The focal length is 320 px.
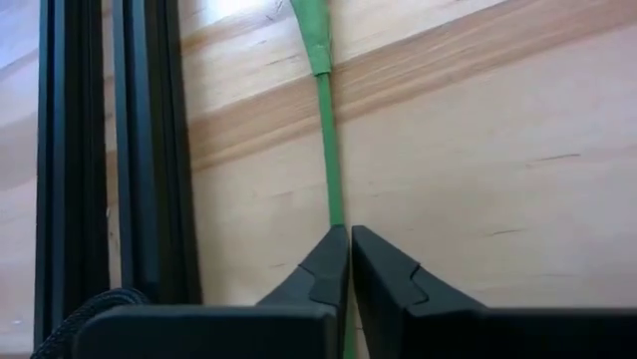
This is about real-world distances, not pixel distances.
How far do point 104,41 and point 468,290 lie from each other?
0.219 metres

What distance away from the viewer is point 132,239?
125mm

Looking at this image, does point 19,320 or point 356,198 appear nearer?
point 356,198

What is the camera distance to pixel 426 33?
0.109 m

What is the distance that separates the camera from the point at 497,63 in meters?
0.099

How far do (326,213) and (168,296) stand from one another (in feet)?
0.218

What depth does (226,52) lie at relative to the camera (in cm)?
14.1

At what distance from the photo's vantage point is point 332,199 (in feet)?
0.371

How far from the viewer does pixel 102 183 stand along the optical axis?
0.534 feet

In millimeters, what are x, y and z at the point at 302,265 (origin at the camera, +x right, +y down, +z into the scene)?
(-4, 20, 75)

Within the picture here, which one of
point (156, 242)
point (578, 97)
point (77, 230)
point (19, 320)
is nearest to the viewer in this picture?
point (578, 97)

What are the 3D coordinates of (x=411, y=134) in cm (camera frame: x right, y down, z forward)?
(3.1, -1.5, 10.6)

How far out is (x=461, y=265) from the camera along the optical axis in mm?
95

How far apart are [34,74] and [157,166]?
0.152 metres

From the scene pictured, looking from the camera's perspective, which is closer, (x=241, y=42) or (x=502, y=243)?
(x=502, y=243)

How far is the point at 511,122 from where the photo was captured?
0.313 ft

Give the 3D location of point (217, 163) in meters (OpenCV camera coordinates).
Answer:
(-0.042, -0.007, 0.134)

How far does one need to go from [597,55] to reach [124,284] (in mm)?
174

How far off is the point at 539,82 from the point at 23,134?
271 mm

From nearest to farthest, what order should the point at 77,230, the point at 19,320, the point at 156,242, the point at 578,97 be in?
1. the point at 578,97
2. the point at 156,242
3. the point at 77,230
4. the point at 19,320

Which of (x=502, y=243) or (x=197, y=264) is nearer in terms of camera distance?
(x=502, y=243)

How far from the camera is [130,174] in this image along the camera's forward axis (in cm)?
13.2

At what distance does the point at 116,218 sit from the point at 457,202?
0.155m
